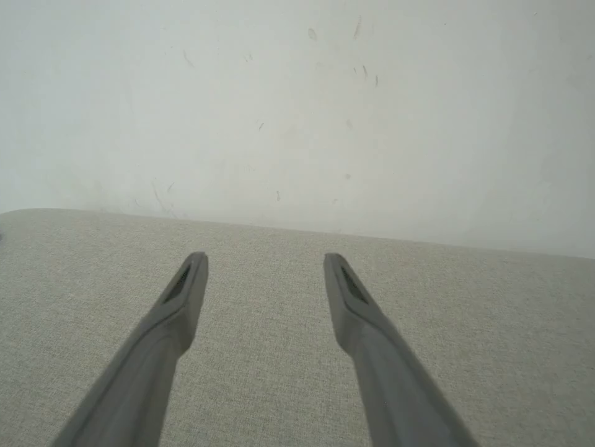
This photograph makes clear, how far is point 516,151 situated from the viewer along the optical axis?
47.4cm

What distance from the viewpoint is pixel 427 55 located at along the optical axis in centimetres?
42.7

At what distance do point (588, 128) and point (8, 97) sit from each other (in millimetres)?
998

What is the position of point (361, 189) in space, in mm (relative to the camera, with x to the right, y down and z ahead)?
(107, -59, 539)

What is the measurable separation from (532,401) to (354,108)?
1.308 feet

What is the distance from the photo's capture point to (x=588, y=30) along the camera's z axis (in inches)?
15.34

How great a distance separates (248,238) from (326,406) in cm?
24.4

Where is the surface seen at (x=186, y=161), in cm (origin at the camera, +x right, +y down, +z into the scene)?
(-21.1, -11.8, 55.9)

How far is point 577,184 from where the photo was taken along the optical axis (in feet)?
1.589

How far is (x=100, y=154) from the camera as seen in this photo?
0.580 meters

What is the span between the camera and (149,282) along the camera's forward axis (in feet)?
1.024

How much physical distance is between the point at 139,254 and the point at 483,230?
541mm

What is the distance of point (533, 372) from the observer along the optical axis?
24.9 centimetres

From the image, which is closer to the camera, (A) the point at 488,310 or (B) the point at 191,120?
(A) the point at 488,310

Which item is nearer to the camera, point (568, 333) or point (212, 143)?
point (568, 333)

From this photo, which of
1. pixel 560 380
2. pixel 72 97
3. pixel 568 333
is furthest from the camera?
pixel 72 97

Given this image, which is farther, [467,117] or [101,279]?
[467,117]

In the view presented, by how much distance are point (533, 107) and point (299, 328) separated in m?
0.445

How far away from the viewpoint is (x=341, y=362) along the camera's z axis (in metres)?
0.242

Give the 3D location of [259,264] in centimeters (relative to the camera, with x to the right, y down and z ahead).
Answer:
(-4.6, 4.8, 35.2)

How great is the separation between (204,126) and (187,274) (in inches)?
19.07

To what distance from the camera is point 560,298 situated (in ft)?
1.108

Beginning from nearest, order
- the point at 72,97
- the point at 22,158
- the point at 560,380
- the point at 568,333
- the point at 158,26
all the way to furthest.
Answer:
the point at 560,380 < the point at 568,333 < the point at 158,26 < the point at 72,97 < the point at 22,158
